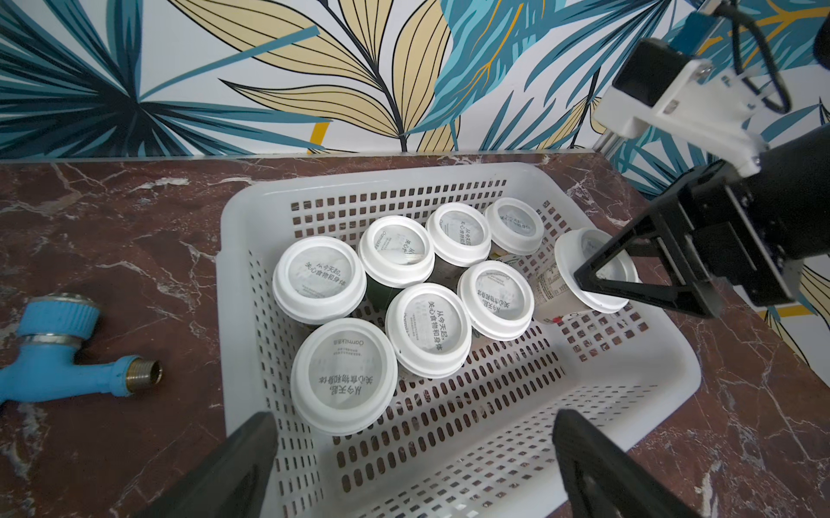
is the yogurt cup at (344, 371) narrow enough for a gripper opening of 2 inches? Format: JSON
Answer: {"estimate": false}
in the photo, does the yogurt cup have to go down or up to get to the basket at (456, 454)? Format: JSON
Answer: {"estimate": "down"}
